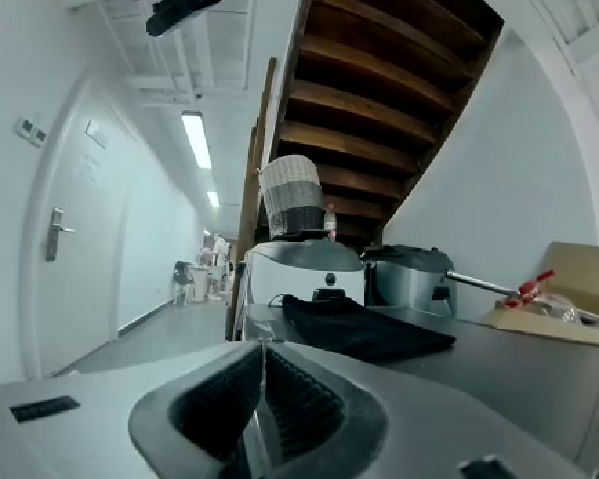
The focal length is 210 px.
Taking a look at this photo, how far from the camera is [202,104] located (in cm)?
183.3

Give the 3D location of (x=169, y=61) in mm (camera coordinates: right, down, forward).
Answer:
(-933, -1375, 1087)

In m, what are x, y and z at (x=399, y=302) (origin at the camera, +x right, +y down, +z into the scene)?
(0.571, 0.354, 1.124)

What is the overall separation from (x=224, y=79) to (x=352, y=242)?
2054mm

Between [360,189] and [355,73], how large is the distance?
868 mm

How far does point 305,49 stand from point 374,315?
1.27 m

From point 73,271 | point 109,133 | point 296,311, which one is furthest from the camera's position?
point 109,133

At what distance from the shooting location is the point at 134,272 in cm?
193.0

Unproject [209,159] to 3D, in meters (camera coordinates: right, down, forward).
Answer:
(-1.167, -1.068, 2.461)

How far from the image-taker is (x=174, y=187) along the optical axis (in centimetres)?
292.2

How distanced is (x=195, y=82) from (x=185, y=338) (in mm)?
2624

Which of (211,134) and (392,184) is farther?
(211,134)

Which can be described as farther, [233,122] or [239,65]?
[233,122]

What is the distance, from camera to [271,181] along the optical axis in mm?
1116

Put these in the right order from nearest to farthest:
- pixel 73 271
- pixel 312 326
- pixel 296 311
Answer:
pixel 312 326, pixel 296 311, pixel 73 271

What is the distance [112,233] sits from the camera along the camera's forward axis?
4.761ft

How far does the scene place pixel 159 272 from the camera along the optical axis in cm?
269.0

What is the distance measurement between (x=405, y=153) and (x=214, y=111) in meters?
1.98

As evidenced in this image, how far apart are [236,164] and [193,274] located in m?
2.24

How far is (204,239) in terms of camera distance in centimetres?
382.7

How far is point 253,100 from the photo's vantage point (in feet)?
5.27

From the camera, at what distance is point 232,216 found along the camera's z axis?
4069mm

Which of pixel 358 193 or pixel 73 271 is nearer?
pixel 73 271
